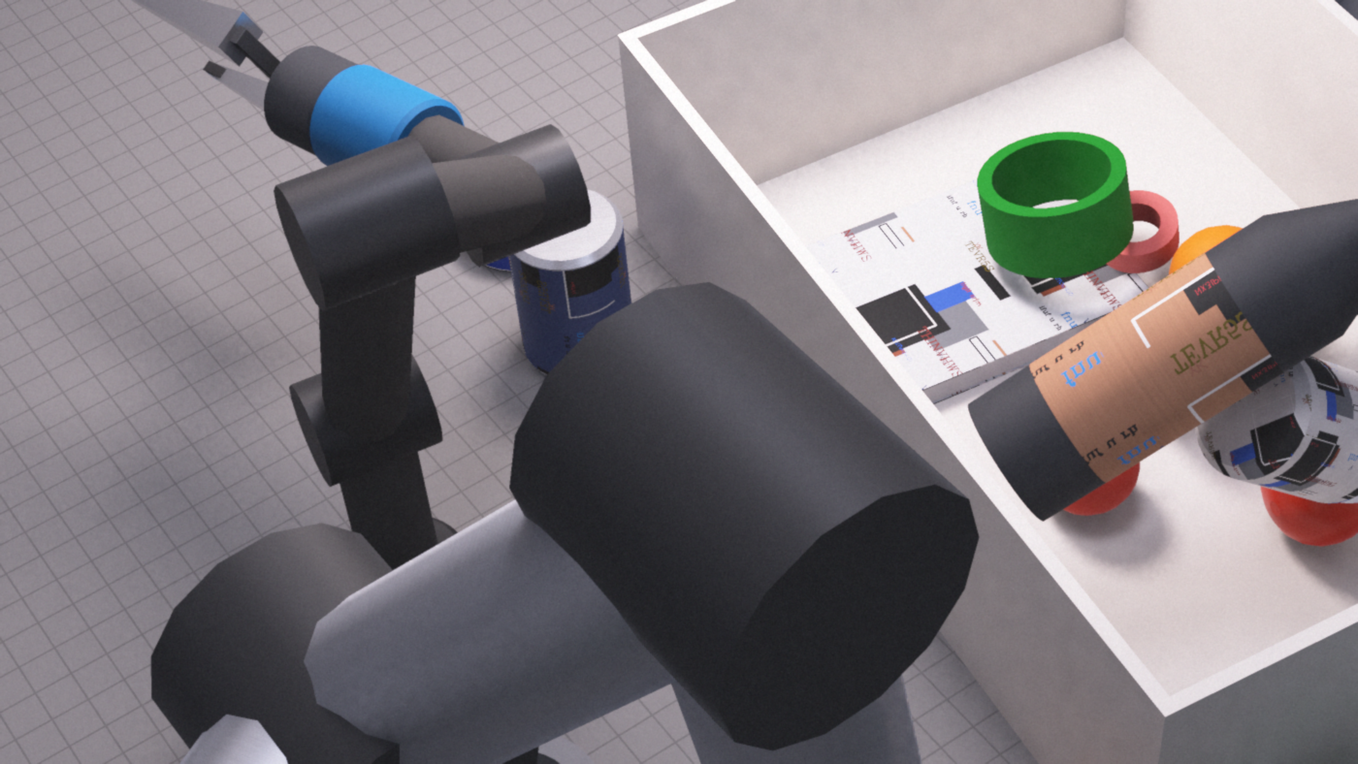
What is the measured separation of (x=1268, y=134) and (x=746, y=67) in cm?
35.6

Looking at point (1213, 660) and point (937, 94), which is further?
point (937, 94)

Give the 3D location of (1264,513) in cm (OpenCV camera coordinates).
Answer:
(35.3, 7.9, 148.1)

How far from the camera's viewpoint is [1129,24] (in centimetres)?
176.8

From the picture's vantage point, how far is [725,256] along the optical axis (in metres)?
1.536

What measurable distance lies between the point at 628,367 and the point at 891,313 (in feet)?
2.616

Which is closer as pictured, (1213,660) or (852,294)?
(1213,660)

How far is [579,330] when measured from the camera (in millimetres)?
1553

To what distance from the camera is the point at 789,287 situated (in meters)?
1.448

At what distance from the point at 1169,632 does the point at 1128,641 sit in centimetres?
2.5

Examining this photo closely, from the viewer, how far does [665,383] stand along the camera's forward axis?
79.7 centimetres

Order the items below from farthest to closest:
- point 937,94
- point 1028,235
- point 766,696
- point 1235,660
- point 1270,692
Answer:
point 937,94, point 1028,235, point 1235,660, point 1270,692, point 766,696

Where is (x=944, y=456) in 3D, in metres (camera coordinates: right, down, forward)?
(0.143, 0.040, 1.324)

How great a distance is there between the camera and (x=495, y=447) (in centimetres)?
155.9

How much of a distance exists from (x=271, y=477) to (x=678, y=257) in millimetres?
304

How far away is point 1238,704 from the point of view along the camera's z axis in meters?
1.218

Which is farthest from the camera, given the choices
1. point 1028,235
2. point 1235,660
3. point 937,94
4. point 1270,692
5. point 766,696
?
point 937,94

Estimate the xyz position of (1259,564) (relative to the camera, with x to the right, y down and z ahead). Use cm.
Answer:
(34.4, 10.8, 145.5)

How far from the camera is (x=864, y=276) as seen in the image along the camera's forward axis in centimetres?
161.0

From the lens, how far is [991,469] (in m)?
1.517

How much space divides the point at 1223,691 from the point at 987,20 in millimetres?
645

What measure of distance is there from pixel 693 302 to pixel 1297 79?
2.894 ft

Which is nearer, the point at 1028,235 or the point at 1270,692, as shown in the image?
the point at 1270,692
